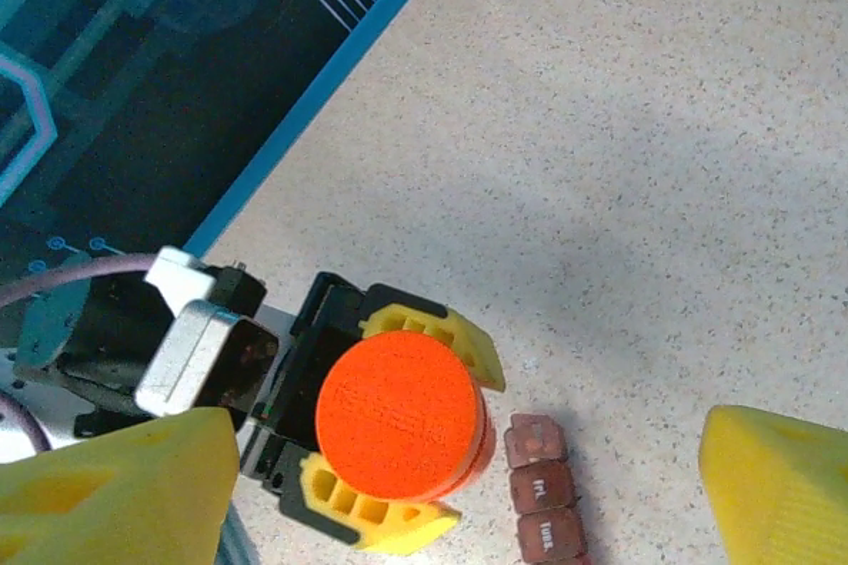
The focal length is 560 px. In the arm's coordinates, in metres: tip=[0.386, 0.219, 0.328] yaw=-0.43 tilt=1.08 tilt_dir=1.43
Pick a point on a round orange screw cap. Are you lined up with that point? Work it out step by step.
Round orange screw cap: pixel (401, 407)
Going straight down, the gripper lands at: (719, 524)
Gap right in the picture ~ -0.056 m
Gap up in the picture ~ 0.025 m
Picture right, in the arm's axes = (cos(yaw), sin(yaw)) = (cos(-0.43), sin(-0.43)) = (0.909, -0.417)
Picture up, in the arm's axes = (-sin(yaw), cos(yaw)) = (0.417, 0.909)
Move = gap right * picture right + gap up * picture up = -0.056 * (0.909, -0.417) + 0.025 * (0.417, 0.909) = (-0.040, 0.046) m
New position = tip + move = (0.386, 0.219) + (-0.040, 0.046) = (0.346, 0.265) m
Distance to move = sqrt((-0.040)**2 + 0.046**2) = 0.061 m
Lined up (within 0.02 m)? 0.061 >= 0.02, so no
